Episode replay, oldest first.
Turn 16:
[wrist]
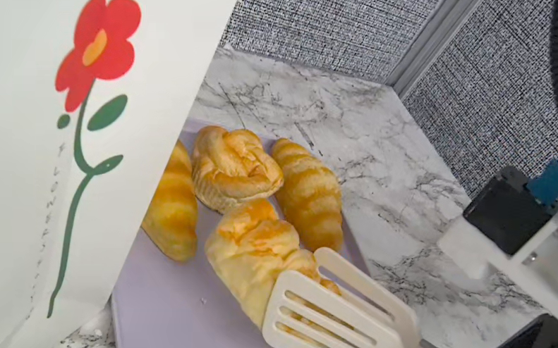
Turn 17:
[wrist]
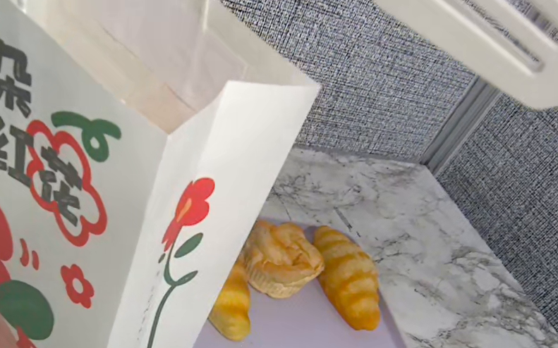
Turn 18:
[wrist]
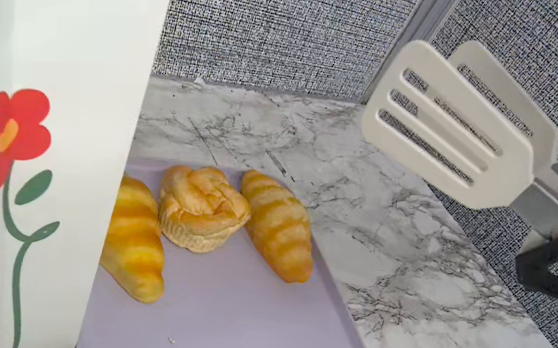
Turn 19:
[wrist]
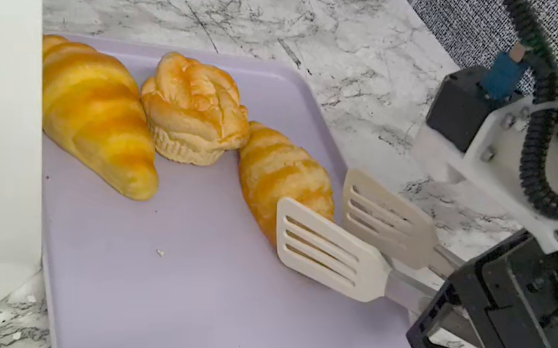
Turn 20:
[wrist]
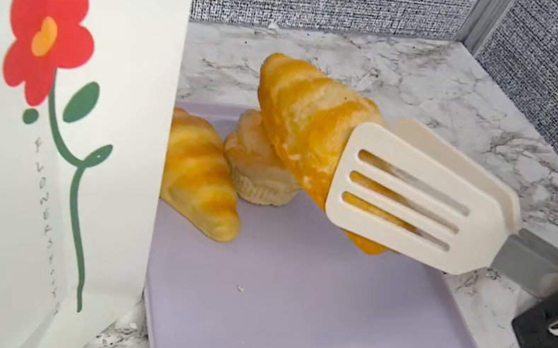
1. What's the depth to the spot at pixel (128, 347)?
30.1 centimetres.
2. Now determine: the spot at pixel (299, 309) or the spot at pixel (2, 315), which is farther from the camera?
The spot at pixel (299, 309).
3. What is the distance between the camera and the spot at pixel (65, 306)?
25.5 centimetres.
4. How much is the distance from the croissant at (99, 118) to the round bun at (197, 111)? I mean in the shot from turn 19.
7.6 centimetres.
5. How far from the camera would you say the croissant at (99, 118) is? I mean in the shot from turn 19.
32.6 centimetres.
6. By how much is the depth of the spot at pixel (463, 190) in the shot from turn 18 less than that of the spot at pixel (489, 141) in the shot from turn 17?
64.8 centimetres.
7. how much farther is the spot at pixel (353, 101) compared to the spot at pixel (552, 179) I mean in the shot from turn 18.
61.1 centimetres.
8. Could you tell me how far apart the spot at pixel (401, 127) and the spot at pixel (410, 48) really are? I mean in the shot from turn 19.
17.6 centimetres.
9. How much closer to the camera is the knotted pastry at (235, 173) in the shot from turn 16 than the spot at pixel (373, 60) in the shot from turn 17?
37.3 centimetres.
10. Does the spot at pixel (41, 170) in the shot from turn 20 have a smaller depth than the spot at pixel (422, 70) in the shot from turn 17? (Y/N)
Y.
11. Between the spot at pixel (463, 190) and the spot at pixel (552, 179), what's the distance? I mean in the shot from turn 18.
4.9 centimetres.
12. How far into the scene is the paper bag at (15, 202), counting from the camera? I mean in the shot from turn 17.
21.6 centimetres.
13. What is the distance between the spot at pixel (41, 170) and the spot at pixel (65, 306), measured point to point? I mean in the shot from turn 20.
10.5 centimetres.
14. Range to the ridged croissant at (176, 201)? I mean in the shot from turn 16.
37.8 centimetres.
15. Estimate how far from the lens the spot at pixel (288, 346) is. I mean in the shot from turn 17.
45.8 centimetres.
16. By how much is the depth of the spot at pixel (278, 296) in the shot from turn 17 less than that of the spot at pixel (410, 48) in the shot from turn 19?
20.5 centimetres.
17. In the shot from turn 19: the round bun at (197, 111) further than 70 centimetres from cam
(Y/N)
N.
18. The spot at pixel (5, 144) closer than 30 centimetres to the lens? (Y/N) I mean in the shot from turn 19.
Y.
